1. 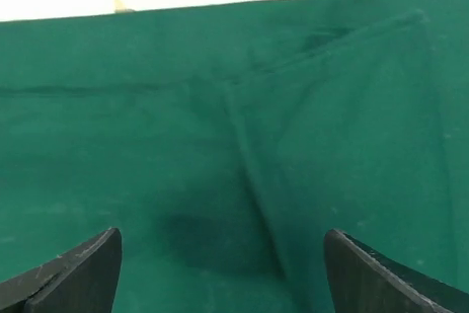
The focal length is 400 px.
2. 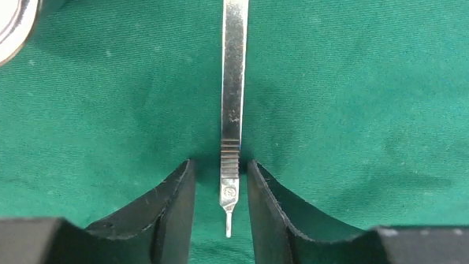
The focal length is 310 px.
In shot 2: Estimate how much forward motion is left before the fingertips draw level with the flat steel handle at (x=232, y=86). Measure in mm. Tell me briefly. 13 mm along the approach axis.
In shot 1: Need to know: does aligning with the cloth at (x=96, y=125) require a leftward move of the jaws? Yes.
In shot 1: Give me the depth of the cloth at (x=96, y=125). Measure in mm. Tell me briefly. Somewhere near 219 mm.
